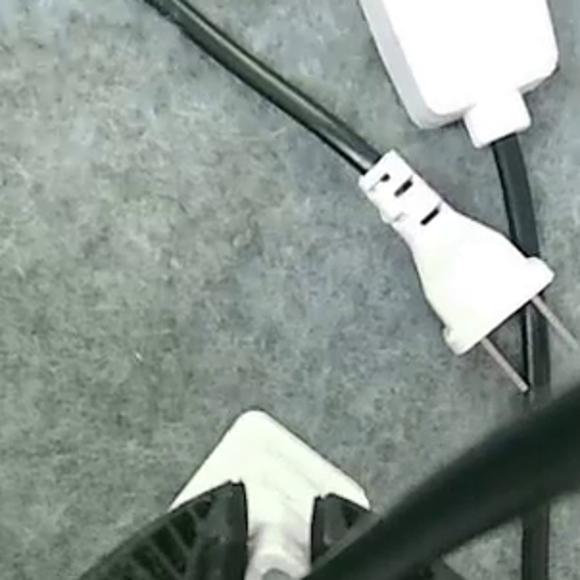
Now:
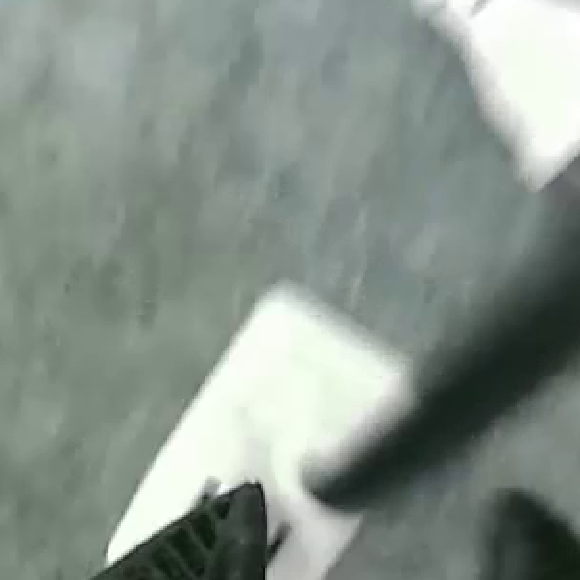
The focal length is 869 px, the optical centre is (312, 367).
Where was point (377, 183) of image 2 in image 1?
[341, 344]
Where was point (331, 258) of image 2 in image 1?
[301, 398]
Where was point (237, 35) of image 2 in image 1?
[246, 228]
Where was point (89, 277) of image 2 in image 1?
[106, 396]
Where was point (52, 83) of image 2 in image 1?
[102, 248]
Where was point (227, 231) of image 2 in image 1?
[222, 369]
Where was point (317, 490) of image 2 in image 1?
out of view
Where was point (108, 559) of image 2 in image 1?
out of view
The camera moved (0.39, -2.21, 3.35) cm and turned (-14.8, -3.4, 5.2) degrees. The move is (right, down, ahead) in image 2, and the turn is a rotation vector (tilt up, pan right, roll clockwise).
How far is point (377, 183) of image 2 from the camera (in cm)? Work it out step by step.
In image 1: (341, 344)
Lens distortion: small
Without the rotation = (341, 344) rotated by (14.8, 3.4, -5.2) degrees = (382, 107)
Shift in y = 107 − 183 = -76 px
Pixels from centre = 107 − 367 = -260 px
Depth = (focal length × move down − pixels from centre × move ahead) / shift = (869 × (-2.21) − (-260) × 3.35) / (-76) = (-1920.49 − (-871)) / (-76) = -1049.49 / (-76) = 13.8 cm
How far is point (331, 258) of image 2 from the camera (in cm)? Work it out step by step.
In image 1: (301, 398)
Lens distortion: small
Without the rotation = (301, 398) rotated by (14.8, 3.4, -5.2) degrees = (346, 169)
Shift in y = 169 − 258 = -89 px
Pixels from centre = 169 − 367 = -198 px
Depth = (focal length × move down − pixels from centre × move ahead) / shift = (869 × (-2.21) − (-198) × 3.35) / (-89) = (-1920.49 − (-663.3)) / (-89) = -1257.19 / (-89) = 14.1 cm
